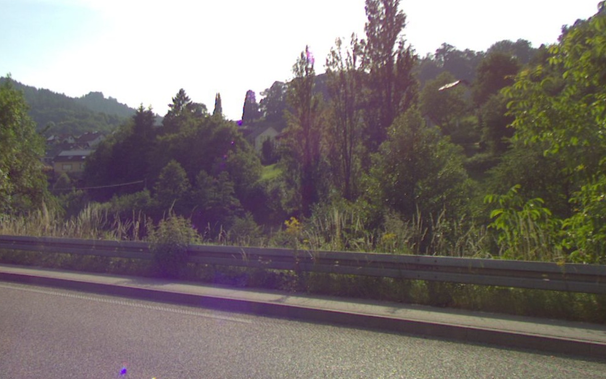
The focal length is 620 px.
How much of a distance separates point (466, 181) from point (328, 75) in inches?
1914

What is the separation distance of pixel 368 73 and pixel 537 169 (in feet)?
76.8

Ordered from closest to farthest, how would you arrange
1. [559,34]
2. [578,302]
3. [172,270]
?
[578,302] < [559,34] < [172,270]

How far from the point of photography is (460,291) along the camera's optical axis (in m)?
8.19

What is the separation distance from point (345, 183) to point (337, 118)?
7639 millimetres

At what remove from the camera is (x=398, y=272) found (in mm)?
8366

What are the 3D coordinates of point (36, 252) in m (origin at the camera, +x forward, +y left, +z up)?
(12.18, 5.55, -1.28)

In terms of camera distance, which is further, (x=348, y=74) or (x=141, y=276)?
(x=348, y=74)

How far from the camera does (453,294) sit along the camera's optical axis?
7904 millimetres

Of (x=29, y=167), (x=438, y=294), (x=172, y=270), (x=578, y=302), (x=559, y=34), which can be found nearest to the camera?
(x=578, y=302)

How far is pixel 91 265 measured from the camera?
11.4 meters

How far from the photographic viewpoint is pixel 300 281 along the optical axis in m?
8.99

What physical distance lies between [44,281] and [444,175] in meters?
21.9

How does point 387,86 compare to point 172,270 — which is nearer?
point 172,270

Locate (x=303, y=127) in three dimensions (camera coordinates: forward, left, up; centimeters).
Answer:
(8083, 10, 784)

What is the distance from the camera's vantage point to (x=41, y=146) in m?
32.8

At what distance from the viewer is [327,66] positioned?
2980 inches

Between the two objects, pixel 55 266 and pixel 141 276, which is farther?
pixel 55 266

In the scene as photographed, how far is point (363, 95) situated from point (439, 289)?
66.9 m

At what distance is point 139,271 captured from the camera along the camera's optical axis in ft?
35.1

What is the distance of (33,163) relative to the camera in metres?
32.4

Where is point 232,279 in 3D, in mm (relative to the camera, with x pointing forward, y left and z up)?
(9234, 1070, -1312)

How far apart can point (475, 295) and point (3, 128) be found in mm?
21421
